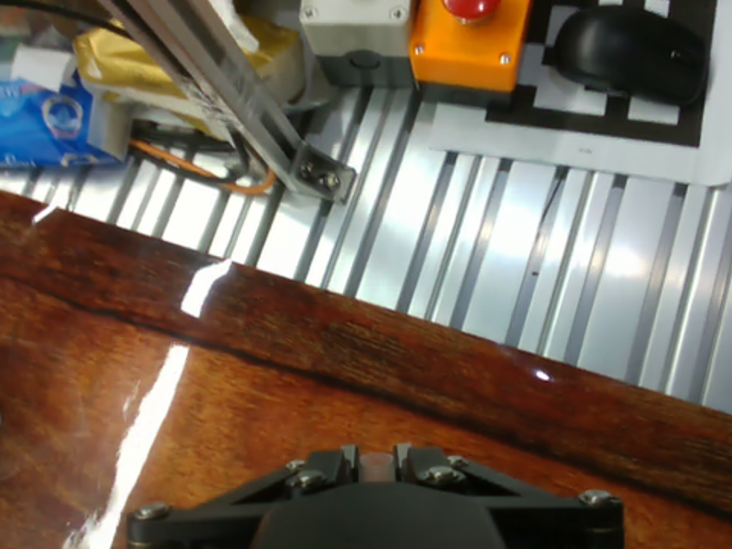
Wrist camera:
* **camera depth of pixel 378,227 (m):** 0.51
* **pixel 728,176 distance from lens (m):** 0.47
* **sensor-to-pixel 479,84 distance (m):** 0.48
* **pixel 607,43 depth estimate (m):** 0.47
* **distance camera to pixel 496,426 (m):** 0.46
